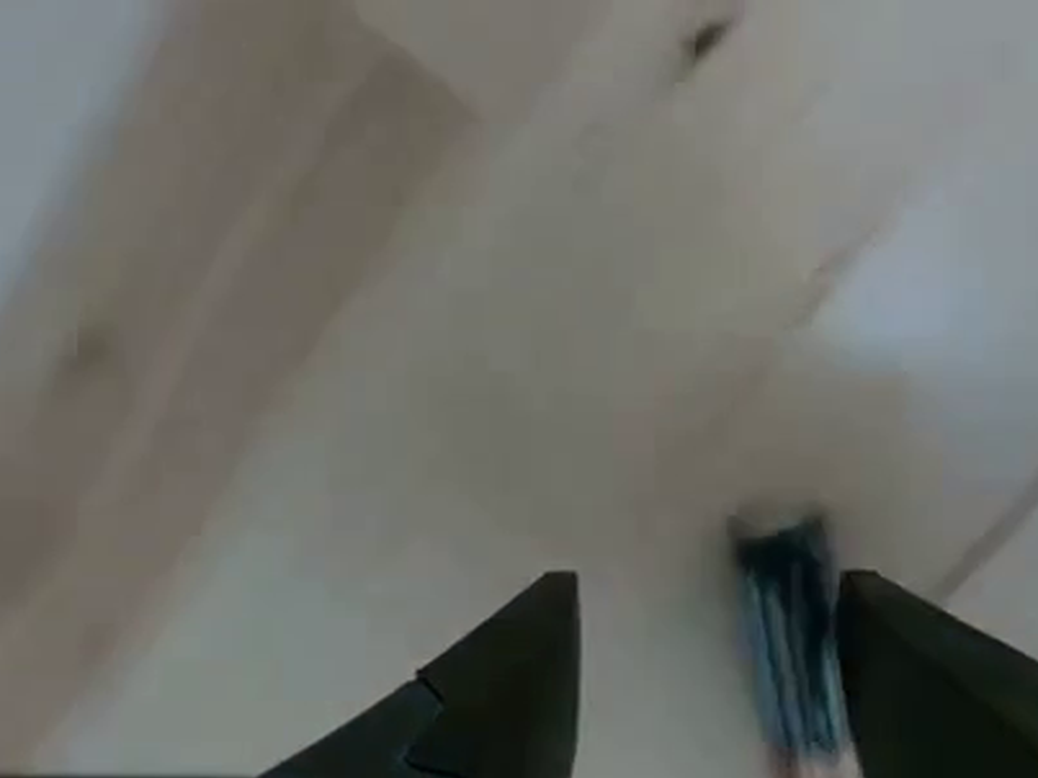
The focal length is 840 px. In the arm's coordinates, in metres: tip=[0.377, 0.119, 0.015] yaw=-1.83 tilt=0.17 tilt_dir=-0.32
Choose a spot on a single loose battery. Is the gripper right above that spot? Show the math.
Single loose battery: pixel (792, 663)
Where the gripper would land: (692, 573)
Offset right in the image ~ 0.015 m
Offset up in the image ~ -0.013 m
Image right, in the arm's axes = (cos(yaw), sin(yaw)) = (cos(-1.83), sin(-1.83)) = (-0.256, -0.967)
Image up, in the arm's axes = (-sin(yaw), cos(yaw)) = (0.967, -0.256)
Move = offset right * image right + offset up * image up = 0.015 * (-0.256, -0.967) + (-0.013) * (0.967, -0.256) = (-0.016, -0.011) m
Goal = tip + move = (0.377, 0.119) + (-0.016, -0.011) = (0.361, 0.108) m
Length of the move = sqrt((-0.016)**2 + (-0.011)**2) = 0.019 m
Lined up (within 0.02 m)? 0.019 < 0.02, so yes
